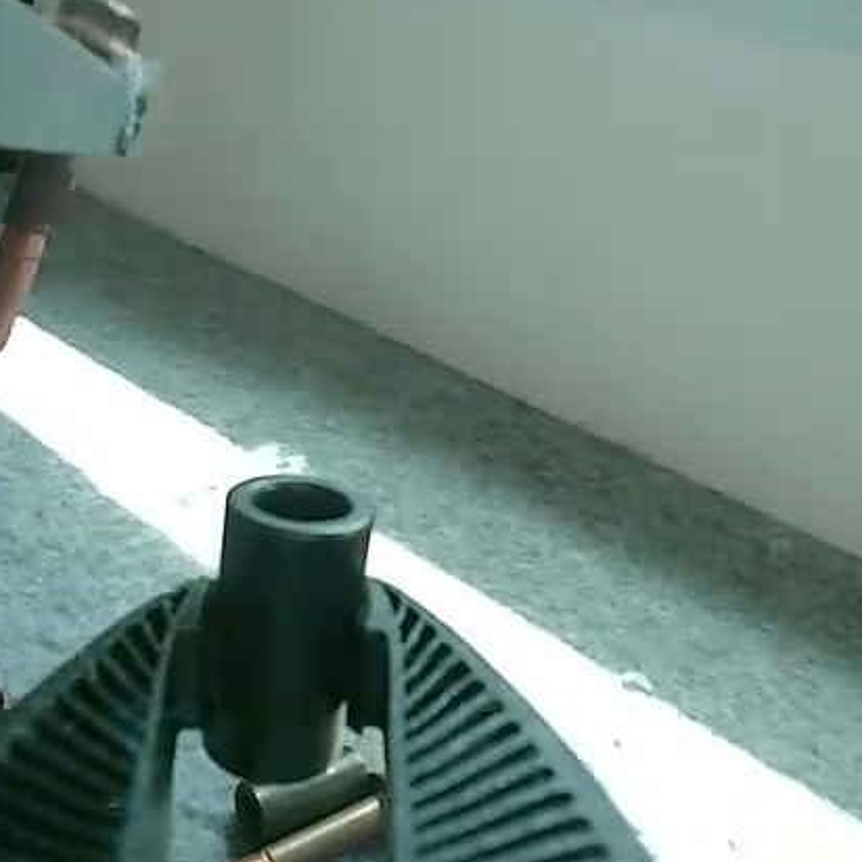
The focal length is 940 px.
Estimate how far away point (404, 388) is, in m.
0.522
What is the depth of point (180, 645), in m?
0.114
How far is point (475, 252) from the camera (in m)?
0.532
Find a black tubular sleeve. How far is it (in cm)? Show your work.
Pixel: (293, 572)
Edge pixels: (267, 782), (297, 476)
Apparent span = sqrt((297 - 267)^2 + (782 - 476)^2) = 307 px
Physical span ≈ 4.0 cm
Depth = focal length * physical span / apparent span = 940 * 4.0 / 307 = 12.2 cm
